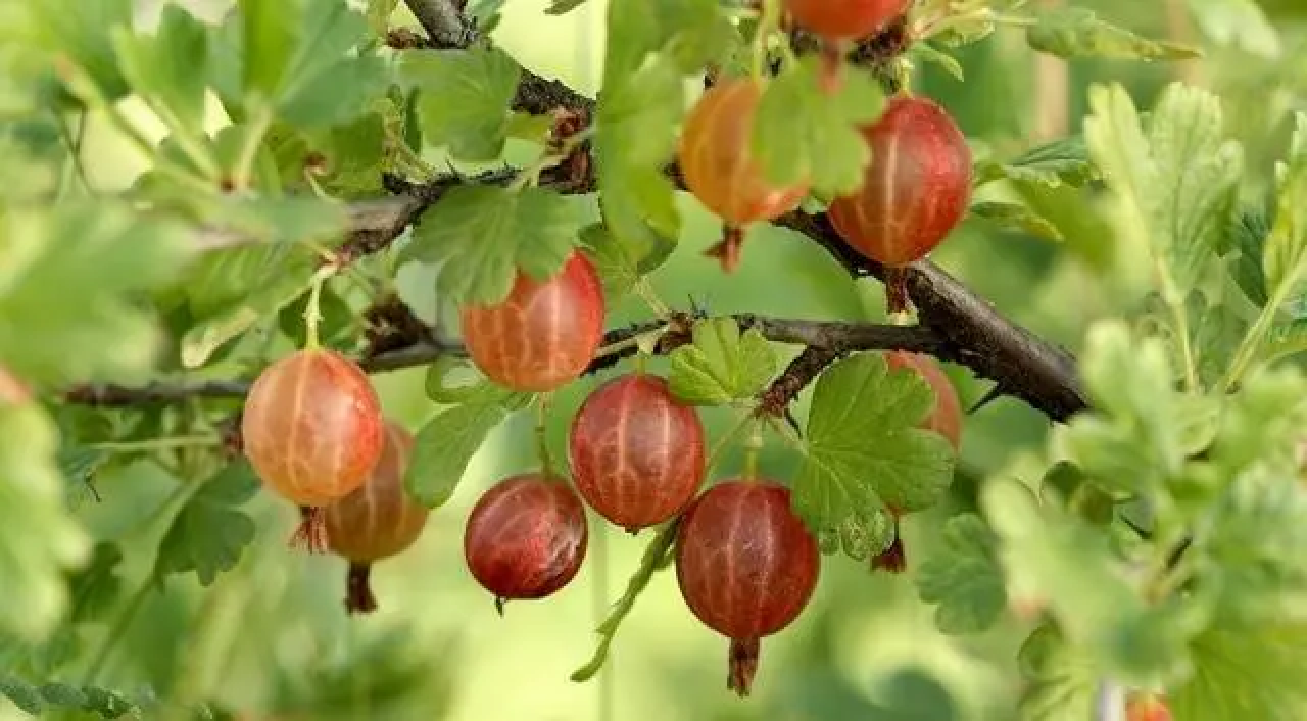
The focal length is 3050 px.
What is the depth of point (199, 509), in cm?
42.3
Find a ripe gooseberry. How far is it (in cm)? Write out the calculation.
Location: (932, 421)
Edges: (895, 572), (938, 364)
Size in pixels = √((938 - 895)² + (572 - 364)²) = 212 px
True size ≈ 2.8 cm
Depth = focal length × true size / size in pixels = 3050 × 2.8 / 212 = 40.3 cm
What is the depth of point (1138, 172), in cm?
32.9
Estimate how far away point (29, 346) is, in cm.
26.9
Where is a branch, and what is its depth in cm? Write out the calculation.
Location: (431, 352)
Edges: (64, 395), (934, 333)
Size in pixels = √((934 - 64)² + (395 - 333)²) = 872 px
True size ≈ 10.7 cm
Depth = focal length × true size / size in pixels = 3050 × 10.7 / 872 = 37.4 cm
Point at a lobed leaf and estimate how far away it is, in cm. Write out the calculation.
Location: (868, 452)
Edges: (846, 552), (883, 358)
Size in pixels = √((883 - 846)² + (552 - 358)²) = 197 px
True size ≈ 2.4 cm
Depth = focal length × true size / size in pixels = 3050 × 2.4 / 197 = 37.2 cm
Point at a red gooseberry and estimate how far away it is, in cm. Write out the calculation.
Location: (746, 566)
Edges: (744, 481), (746, 695)
Size in pixels = √((746 - 744)² + (695 - 481)²) = 214 px
True size ≈ 2.6 cm
Depth = focal length × true size / size in pixels = 3050 × 2.6 / 214 = 37.1 cm
